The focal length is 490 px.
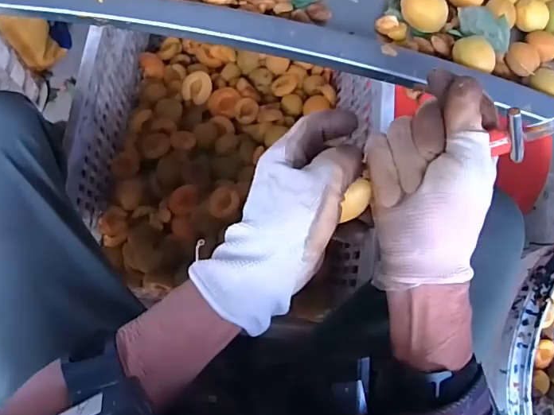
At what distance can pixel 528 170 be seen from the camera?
77.4 centimetres

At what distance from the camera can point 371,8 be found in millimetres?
430

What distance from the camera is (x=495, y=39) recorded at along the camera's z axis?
15.65 inches

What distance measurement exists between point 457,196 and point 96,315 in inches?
11.44

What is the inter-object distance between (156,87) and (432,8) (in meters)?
0.470

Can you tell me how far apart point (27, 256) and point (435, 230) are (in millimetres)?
295

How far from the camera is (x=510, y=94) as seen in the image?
1.249 ft

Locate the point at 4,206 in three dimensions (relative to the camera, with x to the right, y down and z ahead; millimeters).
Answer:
(-208, 1, 335)

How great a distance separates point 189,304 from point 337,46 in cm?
22.2

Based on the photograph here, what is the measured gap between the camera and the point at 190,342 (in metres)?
0.271

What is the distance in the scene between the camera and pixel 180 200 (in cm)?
64.6

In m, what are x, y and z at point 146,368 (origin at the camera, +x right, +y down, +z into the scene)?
(-0.072, 0.092, 0.260)

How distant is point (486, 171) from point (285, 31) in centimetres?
18.4

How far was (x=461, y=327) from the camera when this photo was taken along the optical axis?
0.285 metres

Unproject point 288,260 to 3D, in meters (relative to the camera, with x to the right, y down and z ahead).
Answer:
(0.007, 0.030, 0.273)

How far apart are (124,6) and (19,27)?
41.0 centimetres

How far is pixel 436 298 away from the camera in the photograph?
0.281 meters

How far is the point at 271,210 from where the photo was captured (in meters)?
0.278
